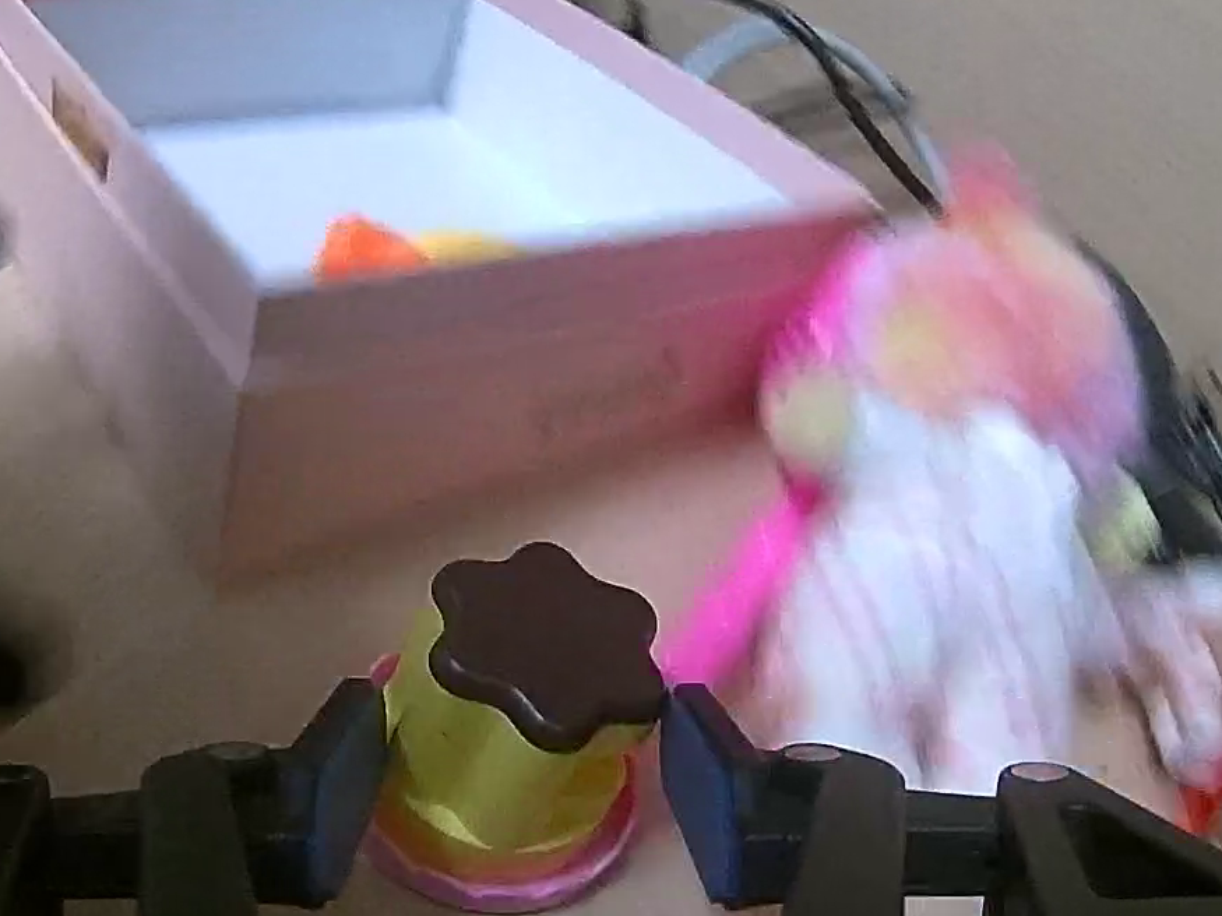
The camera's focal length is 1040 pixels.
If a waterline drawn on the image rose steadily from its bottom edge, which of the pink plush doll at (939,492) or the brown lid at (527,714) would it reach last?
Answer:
the pink plush doll
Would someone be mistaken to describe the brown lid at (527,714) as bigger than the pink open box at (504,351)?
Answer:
yes
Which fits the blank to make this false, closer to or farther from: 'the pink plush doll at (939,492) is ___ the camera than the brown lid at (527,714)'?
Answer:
closer to
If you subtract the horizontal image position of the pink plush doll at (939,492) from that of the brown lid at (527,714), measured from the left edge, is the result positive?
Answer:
no
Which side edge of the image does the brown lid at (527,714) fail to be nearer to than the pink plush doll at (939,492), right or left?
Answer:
right
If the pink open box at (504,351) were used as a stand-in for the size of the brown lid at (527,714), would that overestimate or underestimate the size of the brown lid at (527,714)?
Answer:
overestimate
